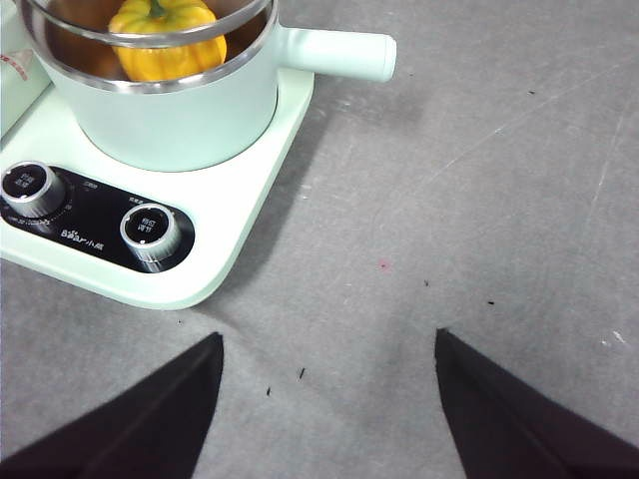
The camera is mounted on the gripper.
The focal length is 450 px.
In camera coordinates, the yellow-orange pumpkin near (170, 64) has a depth of 32.0 centimeters.
When the spot at pixel (24, 450) and the spot at pixel (164, 126) are compared by camera distance, the farther is the spot at pixel (164, 126).
The 3D distance between the small steamer near (169, 111) and the yellow-orange pumpkin near (170, 64) comes to 6.8 centimeters.
The image puts the spot at pixel (44, 23) at a depth of 28.2 centimeters.
